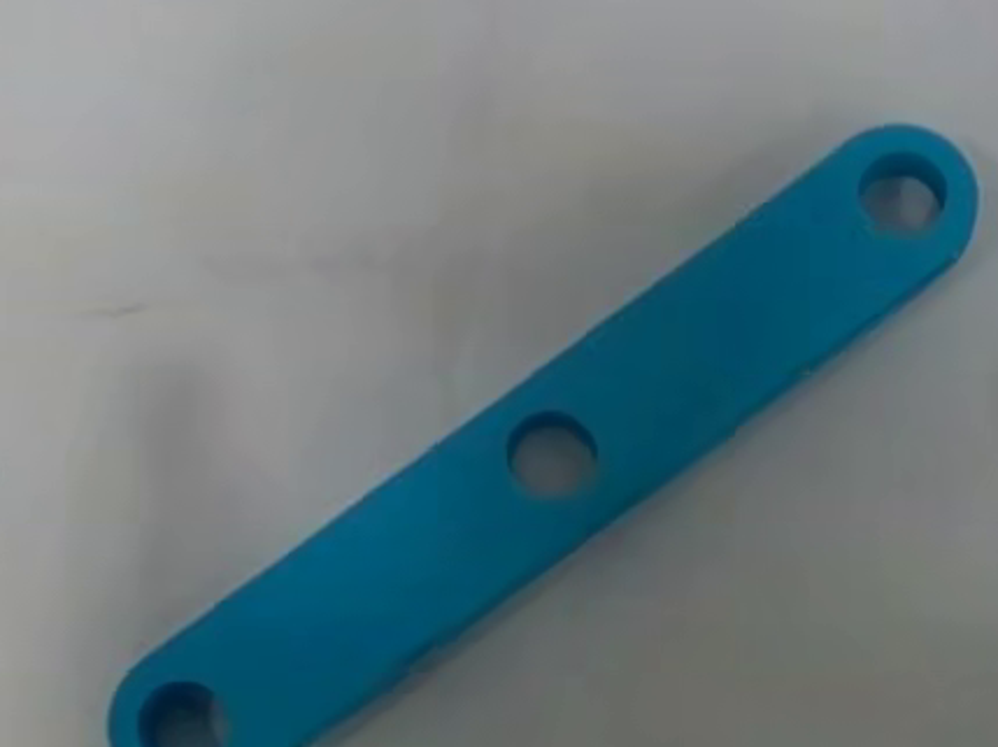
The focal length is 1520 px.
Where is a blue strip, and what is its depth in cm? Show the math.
Pixel: (422, 557)
Endpoints: (498, 403), (592, 531)
Apparent span = sqrt((592 - 498)^2 + (531 - 403)^2) = 159 px
Actual span ≈ 1.8 cm
Depth = focal length * actual span / apparent span = 1520 * 1.8 / 159 = 17.2 cm
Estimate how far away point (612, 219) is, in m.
0.183
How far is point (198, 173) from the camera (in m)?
0.188
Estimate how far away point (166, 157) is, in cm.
18.9
